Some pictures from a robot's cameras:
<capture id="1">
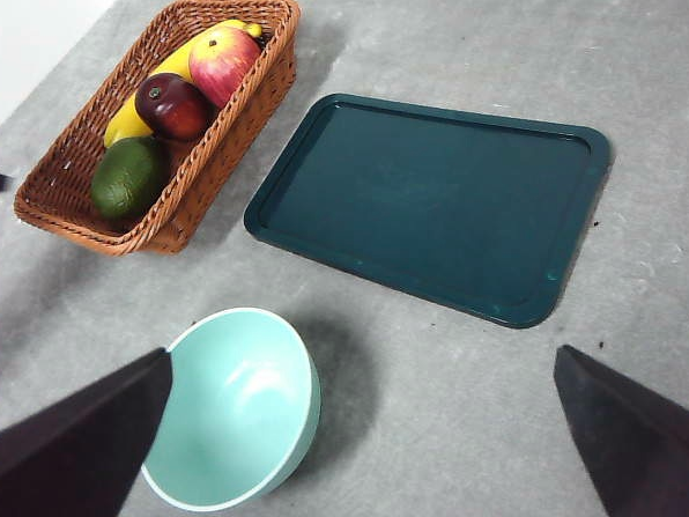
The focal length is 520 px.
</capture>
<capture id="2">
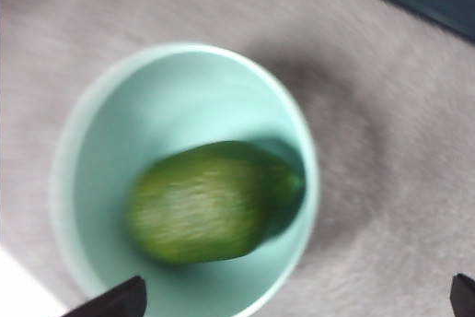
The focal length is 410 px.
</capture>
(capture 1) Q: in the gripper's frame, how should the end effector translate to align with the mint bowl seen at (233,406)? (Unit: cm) 9.2 centimeters left and 17.2 centimeters down, roughly.
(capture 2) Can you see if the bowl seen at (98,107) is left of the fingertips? Yep
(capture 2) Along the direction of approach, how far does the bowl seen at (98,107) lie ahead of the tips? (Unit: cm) Roughly 7.9 centimeters.
